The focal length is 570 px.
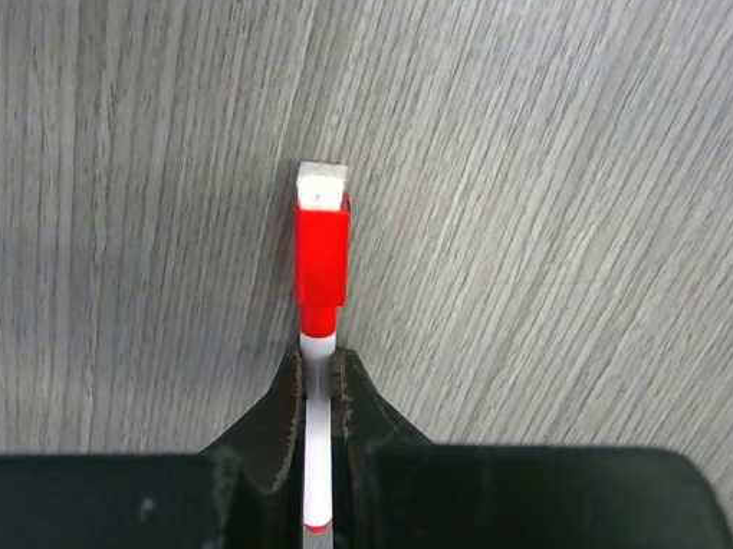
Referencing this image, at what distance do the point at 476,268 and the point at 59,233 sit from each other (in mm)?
102

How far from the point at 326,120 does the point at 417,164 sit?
2.3 cm

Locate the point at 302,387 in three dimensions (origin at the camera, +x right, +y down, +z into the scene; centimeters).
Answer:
(-1.3, 2.3, 11.3)

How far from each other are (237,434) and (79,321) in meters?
0.076

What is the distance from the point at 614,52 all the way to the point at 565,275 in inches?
2.12

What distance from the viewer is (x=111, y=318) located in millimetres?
141

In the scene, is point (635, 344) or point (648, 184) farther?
point (635, 344)

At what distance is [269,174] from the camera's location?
13.0cm

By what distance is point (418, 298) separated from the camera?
14.7 centimetres

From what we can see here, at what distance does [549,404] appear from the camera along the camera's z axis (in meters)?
0.167

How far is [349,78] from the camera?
123 mm

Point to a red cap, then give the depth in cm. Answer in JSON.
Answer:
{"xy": [322, 249], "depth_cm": 12.5}

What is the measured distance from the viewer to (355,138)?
12.8cm

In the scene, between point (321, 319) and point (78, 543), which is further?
point (321, 319)

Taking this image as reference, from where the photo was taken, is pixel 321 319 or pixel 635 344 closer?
pixel 321 319

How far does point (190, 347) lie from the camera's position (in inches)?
5.77

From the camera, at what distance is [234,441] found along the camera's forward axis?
0.084 meters

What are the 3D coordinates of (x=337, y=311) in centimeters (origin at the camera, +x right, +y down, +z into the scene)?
(-0.7, 0.9, 13.5)
